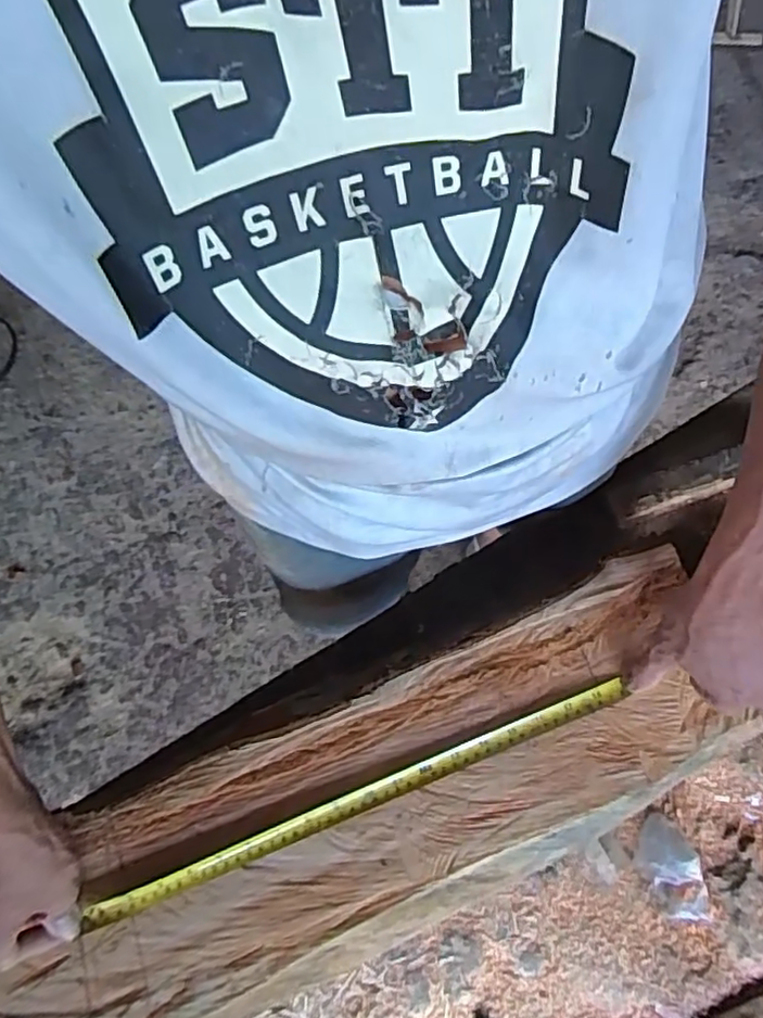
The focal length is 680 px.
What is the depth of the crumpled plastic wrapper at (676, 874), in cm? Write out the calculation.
Edges: (645, 816), (707, 920)
Physical span ≈ 20.5 cm
Span in pixels = √((707 - 645)² + (920 - 816)²) = 121 px
Depth = focal length · physical span / span in pixels = 680 · 20.5 / 121 = 115.2 cm
